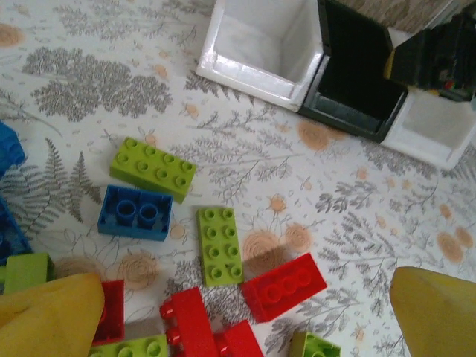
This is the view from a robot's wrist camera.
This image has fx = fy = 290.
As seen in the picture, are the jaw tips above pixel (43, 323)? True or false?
True.
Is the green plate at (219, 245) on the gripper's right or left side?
left
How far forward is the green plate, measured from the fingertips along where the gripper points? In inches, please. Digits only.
4.7
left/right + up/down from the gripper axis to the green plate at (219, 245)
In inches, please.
left 0.8, down 3.1
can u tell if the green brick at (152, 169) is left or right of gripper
left
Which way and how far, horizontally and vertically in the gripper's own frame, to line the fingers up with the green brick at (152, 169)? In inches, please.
left 2.9, down 0.9
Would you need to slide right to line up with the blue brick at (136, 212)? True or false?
False.
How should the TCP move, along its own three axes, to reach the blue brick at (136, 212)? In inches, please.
left 3.2, down 1.9, forward 4.6
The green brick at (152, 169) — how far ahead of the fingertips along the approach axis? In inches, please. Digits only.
5.7
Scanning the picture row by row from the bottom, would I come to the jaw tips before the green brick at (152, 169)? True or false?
True.
